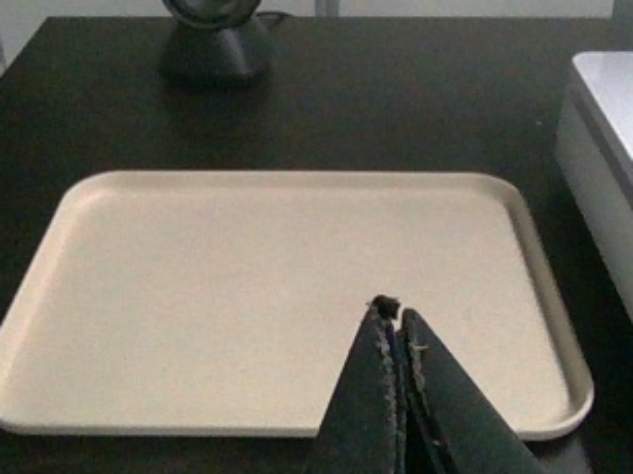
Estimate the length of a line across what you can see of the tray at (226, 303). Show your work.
Actual size ≈ 29.7 cm
Edge pixels: (13, 302), (562, 306)
Apparent size = sqrt((562 - 13)^2 + (306 - 302)^2) = 549 px
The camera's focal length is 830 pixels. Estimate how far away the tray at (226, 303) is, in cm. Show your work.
Depth = focal length * actual size / apparent size = 830 * 29.7 / 549 = 44.9 cm
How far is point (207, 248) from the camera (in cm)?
51.0
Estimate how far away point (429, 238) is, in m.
0.52
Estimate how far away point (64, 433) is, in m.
0.39
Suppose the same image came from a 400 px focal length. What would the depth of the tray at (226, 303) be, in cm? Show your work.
Depth = focal length * actual size / apparent size = 400 * 29.7 / 549 = 21.6 cm
